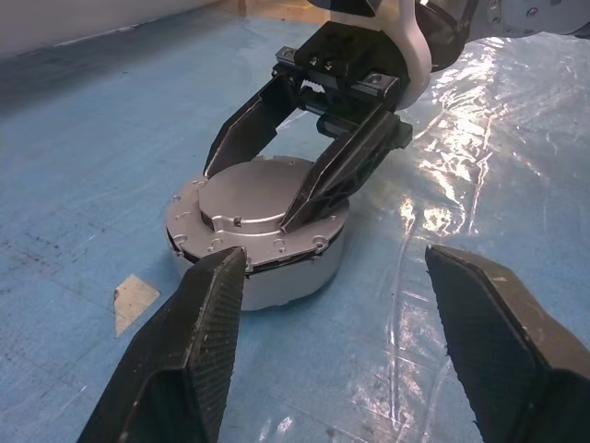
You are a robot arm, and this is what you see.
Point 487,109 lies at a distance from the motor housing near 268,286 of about 12.7 inches.
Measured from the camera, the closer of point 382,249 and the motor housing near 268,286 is the motor housing near 268,286.
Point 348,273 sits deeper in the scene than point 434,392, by 2.0 inches.
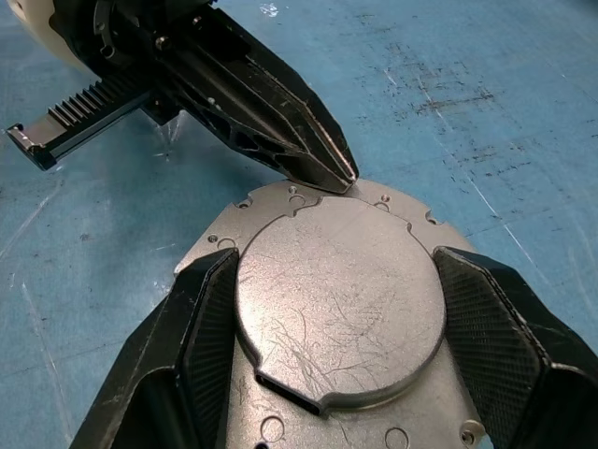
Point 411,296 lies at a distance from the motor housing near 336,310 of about 0.8 inches.
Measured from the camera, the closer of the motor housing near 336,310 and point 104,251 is the motor housing near 336,310.
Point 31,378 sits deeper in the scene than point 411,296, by 1.1 inches.
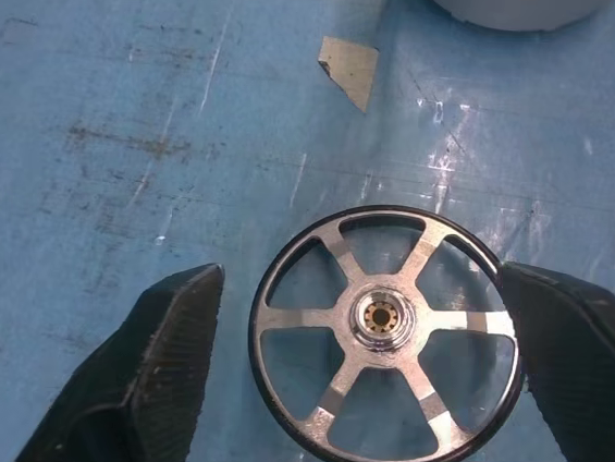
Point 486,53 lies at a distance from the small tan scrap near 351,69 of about 2.2 inches.
